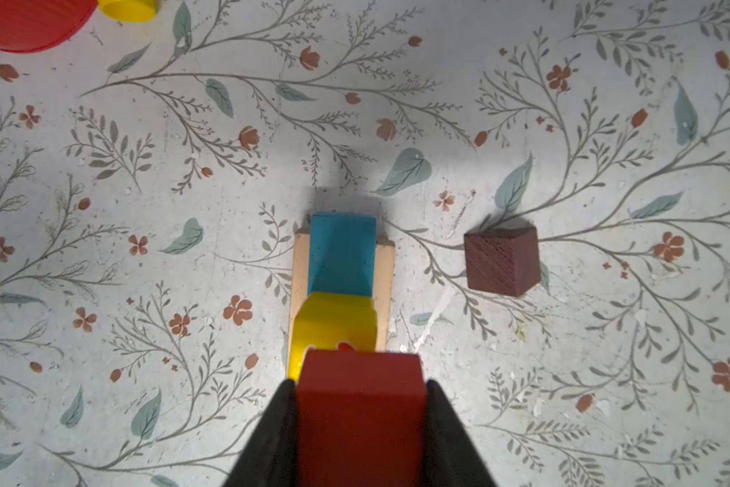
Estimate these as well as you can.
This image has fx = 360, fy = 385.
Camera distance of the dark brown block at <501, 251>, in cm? 18.4 centimetres
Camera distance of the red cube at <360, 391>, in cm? 8.1 centimetres
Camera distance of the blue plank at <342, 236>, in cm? 15.9 centimetres
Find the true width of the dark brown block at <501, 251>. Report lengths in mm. 38 millimetres
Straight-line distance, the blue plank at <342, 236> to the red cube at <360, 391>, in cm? 8.3 centimetres
